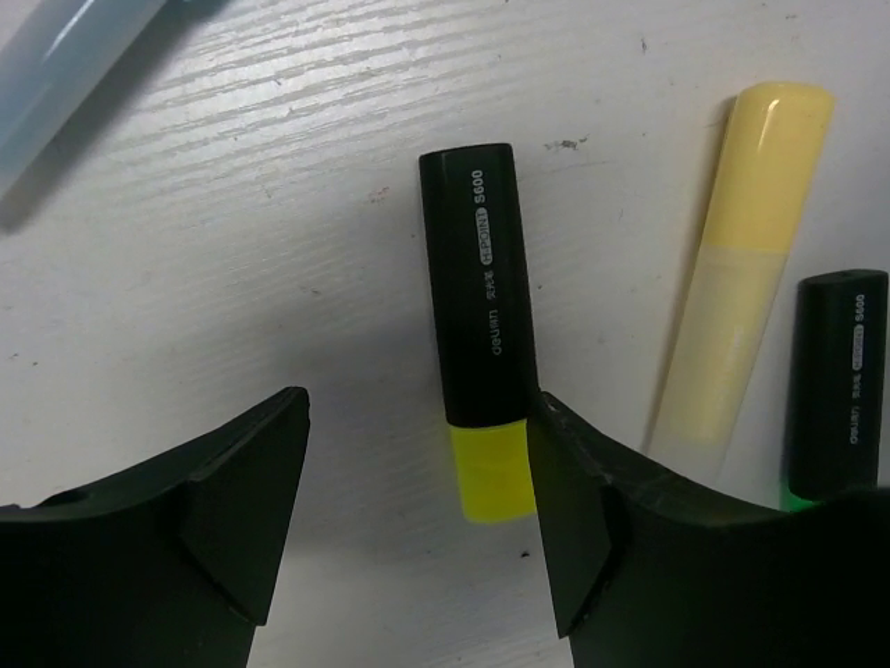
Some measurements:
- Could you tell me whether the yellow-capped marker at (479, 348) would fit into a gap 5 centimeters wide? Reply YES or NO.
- YES
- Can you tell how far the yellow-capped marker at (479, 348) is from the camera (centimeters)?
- approximately 14.4 centimeters
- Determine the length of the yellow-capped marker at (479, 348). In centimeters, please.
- approximately 10.4 centimeters
